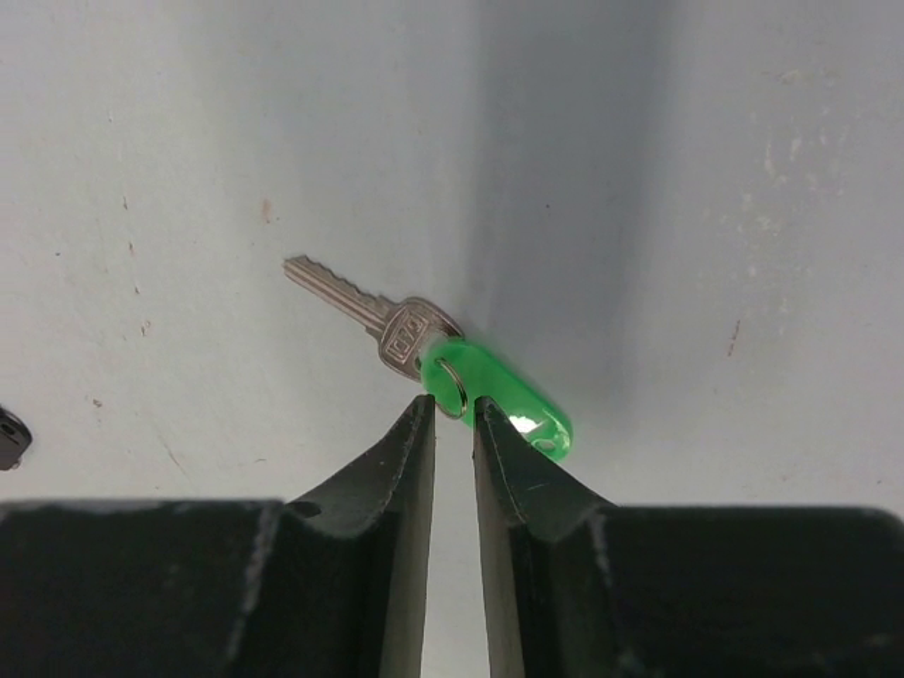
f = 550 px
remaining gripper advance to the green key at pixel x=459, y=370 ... 0.8 cm
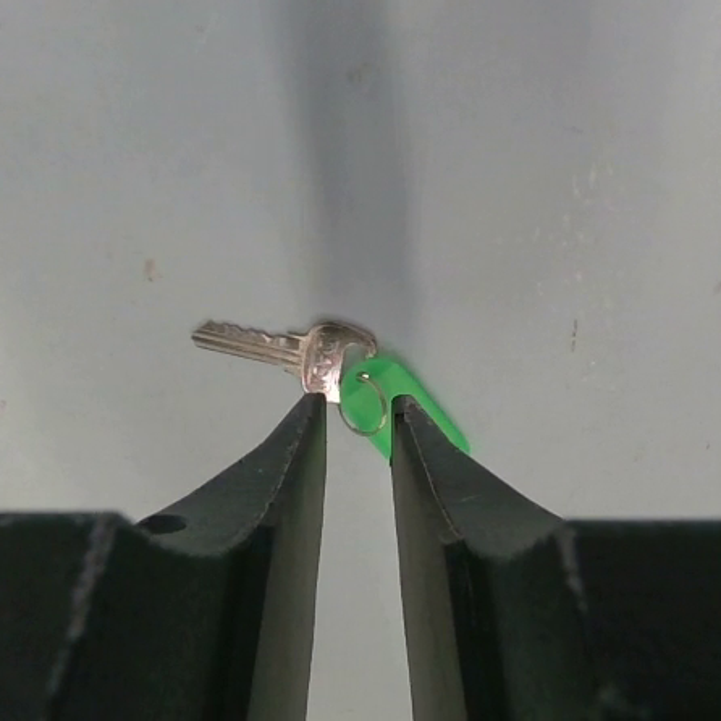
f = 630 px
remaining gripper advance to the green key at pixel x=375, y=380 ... 2.5 cm
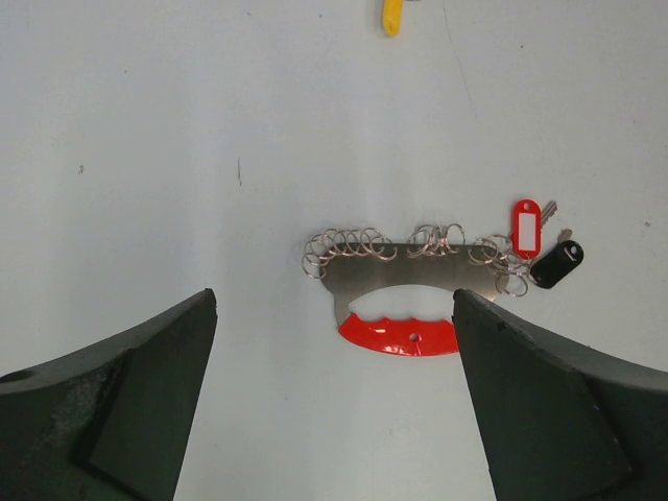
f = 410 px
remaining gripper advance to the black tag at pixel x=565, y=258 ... 12.0 cm
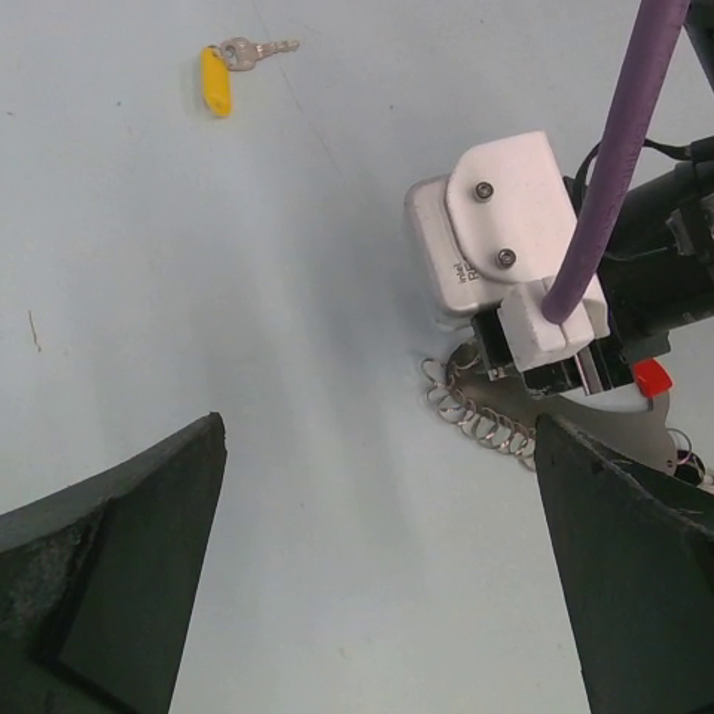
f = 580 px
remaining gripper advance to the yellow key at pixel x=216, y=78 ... 29.3 cm
